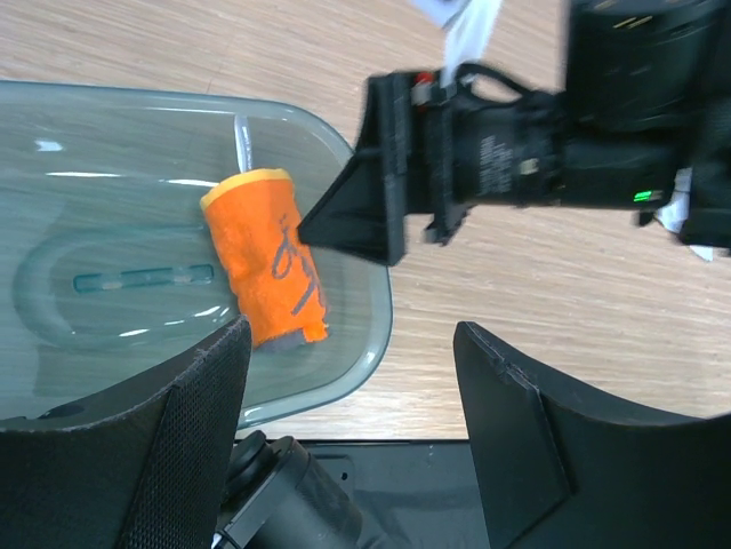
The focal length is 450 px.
the orange towel at column 252, row 216 end-to-end length	5.6 inches
object width the orange towel at column 252, row 216	2.7 inches
the orange towel at column 252, row 216 camera distance	13.9 inches
